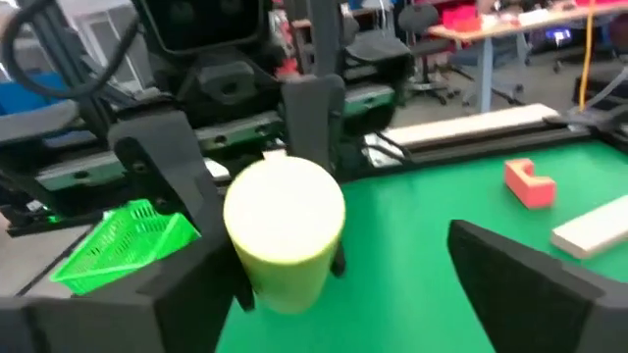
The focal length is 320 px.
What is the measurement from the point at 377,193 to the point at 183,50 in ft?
1.128

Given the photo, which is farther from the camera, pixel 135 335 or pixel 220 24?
pixel 220 24

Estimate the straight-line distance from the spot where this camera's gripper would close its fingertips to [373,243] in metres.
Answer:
0.260

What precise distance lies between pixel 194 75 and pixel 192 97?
0.010m

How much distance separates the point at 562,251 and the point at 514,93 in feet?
10.417

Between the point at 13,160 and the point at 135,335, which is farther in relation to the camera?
the point at 13,160

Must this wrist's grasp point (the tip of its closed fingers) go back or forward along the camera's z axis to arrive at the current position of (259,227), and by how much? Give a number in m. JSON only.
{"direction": "back", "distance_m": 0.031}

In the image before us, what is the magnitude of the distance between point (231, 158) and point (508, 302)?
0.467 ft

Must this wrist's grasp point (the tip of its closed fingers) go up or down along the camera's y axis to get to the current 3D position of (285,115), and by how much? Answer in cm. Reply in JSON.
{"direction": "up", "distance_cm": 4.8}

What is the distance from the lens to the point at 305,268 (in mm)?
79

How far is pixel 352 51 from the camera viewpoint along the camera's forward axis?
162mm

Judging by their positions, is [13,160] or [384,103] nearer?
[13,160]

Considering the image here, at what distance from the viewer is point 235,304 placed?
1.046 ft

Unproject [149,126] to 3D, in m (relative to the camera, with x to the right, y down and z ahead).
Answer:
(-0.068, -0.021, 0.130)

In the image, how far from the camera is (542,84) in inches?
116.25

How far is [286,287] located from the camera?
0.090 meters

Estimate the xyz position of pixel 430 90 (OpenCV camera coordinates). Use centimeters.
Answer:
(118.3, -90.1, 326.1)

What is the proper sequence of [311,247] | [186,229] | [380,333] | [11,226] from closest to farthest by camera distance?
[311,247]
[380,333]
[186,229]
[11,226]

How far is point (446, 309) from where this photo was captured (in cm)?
26.9

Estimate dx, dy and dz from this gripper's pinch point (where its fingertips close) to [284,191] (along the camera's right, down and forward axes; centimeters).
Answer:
(-1.9, -1.5, -2.6)

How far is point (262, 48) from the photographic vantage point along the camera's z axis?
0.507 feet

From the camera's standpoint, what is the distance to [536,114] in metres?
0.544

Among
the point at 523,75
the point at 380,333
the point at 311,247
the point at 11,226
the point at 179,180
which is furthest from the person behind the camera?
the point at 523,75

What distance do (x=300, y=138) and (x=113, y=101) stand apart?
416 mm

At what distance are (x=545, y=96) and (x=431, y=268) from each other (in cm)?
312.8

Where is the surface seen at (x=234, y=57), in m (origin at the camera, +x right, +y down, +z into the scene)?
(-0.038, -0.056, 0.148)

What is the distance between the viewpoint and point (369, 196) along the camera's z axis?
1.448 ft
